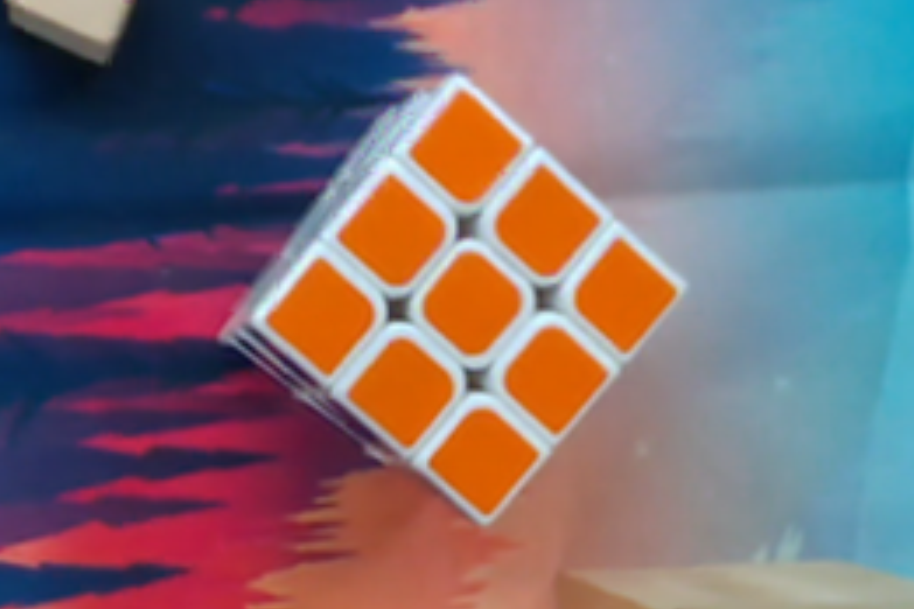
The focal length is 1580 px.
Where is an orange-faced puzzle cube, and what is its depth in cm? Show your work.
Pixel: (453, 309)
Endpoints: (348, 430), (563, 168)
Size in the image = √((563 − 348)² + (430 − 168)²) = 339 px
True size ≈ 5.7 cm
Distance = focal length × true size / size in the image = 1580 × 5.7 / 339 = 26.6 cm
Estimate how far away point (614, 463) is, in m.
0.332
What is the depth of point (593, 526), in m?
0.333
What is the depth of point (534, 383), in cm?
27.0
